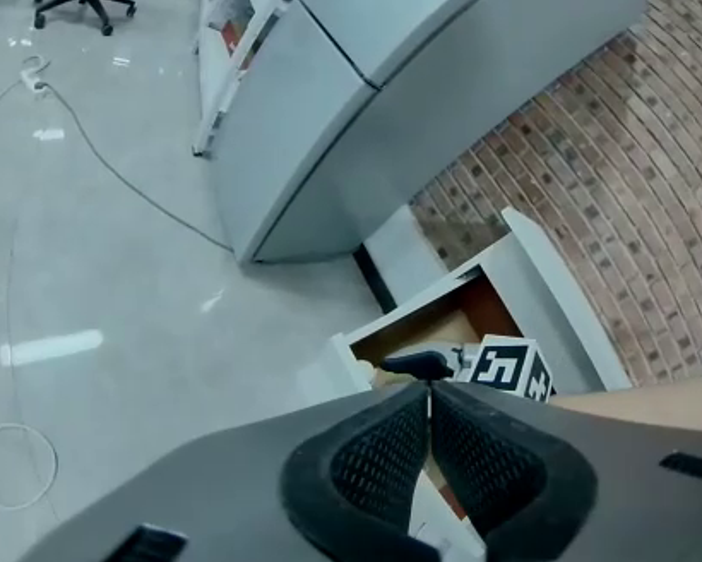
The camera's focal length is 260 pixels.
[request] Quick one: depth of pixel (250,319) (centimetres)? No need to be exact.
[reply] ~85 cm.
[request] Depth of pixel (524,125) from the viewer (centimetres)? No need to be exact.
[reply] ~68 cm.
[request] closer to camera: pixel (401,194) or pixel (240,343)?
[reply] Pixel (240,343).
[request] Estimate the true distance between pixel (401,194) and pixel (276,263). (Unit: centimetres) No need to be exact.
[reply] ~54 cm.
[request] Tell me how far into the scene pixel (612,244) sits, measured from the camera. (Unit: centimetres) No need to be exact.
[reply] ~55 cm.
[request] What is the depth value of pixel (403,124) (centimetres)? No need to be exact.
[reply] ~57 cm.
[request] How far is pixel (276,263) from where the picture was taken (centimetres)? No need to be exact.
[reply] ~101 cm.
